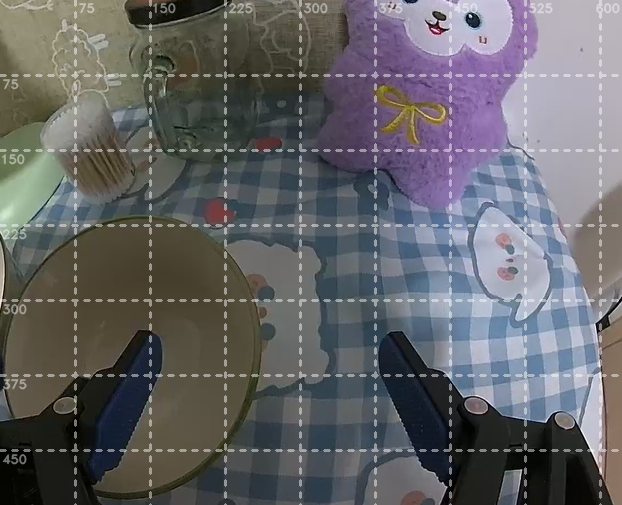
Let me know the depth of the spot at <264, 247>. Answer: 219 mm
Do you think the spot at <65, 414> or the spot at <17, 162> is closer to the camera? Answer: the spot at <65, 414>
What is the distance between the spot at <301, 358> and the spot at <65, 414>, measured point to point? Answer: 137 mm
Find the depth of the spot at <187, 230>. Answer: 143 mm
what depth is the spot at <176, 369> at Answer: 151 mm
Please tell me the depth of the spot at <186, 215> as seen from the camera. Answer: 228 mm
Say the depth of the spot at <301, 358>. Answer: 184 mm
